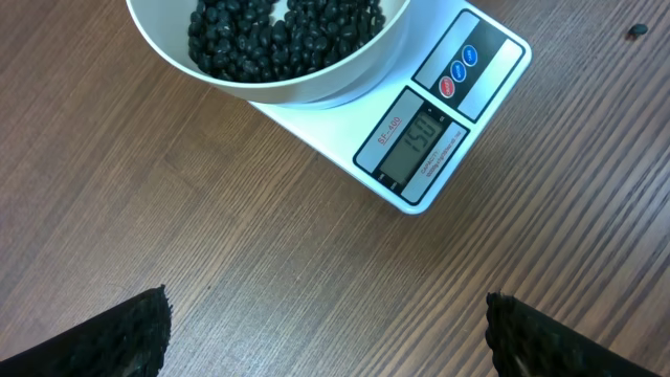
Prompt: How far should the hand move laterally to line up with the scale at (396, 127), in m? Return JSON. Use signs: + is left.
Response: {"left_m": -0.043}

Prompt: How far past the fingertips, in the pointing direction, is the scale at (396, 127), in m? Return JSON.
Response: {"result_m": 0.163}

